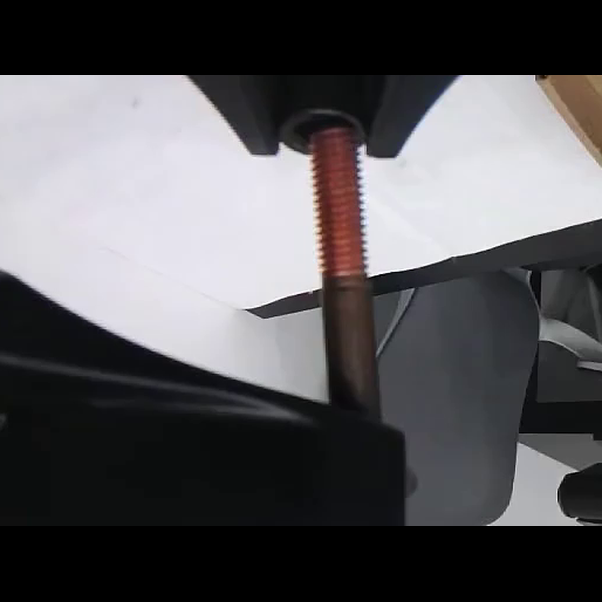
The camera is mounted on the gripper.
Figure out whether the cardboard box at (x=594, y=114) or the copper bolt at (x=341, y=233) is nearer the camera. the copper bolt
